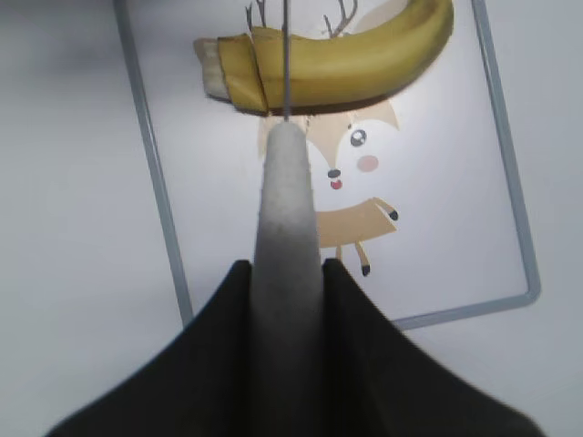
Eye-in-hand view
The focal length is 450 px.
Q: please estimate depth for the handle at 290,237
Round it.
A: 4 in
Q: quick one: wrist camera frame, up or down for the fingers to point at the handle at 290,237
A: Up
